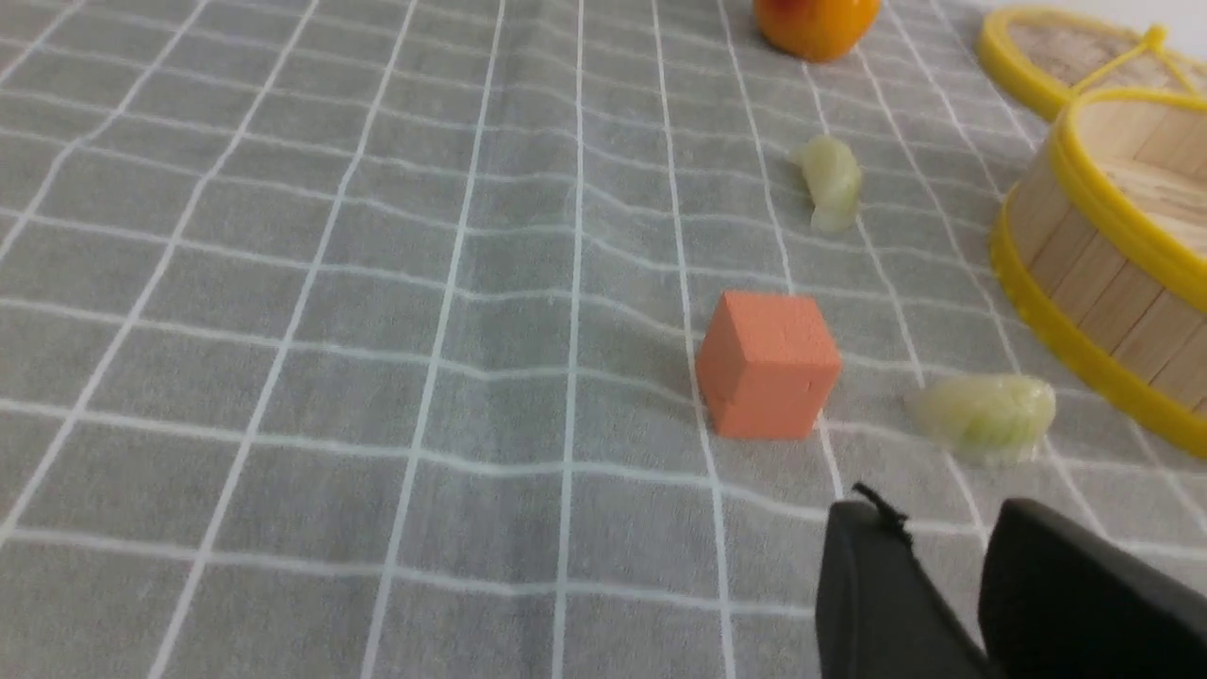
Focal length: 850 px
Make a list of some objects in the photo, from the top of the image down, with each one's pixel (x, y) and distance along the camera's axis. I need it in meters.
- wooden steamer basket: [1044, 57]; 0.584 m
- pale green vegetable piece: [833, 174]; 0.412 m
- wooden steamer basket: [1099, 247]; 0.354 m
- yellow rimmed lid: [1181, 269]; 0.329 m
- orange cube block: [768, 365]; 0.277 m
- pale green vegetable piece: [991, 420]; 0.309 m

